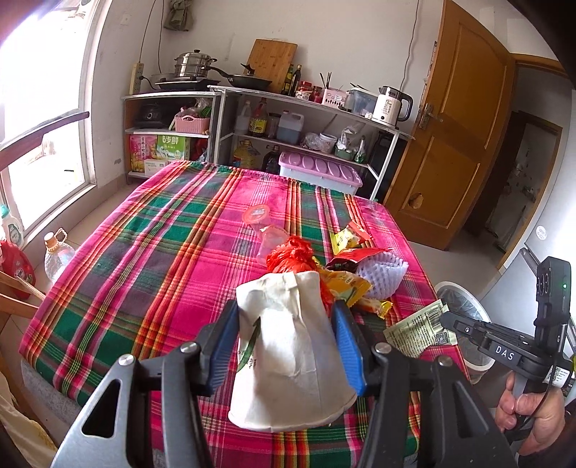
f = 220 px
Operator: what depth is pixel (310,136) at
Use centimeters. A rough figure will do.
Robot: Pixel (310,136) sits 138 centimeters from the camera.
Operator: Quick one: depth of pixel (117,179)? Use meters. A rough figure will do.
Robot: Pixel (117,179) has a depth from the camera of 1.21 meters.
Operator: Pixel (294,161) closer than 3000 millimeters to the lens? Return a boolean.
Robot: True
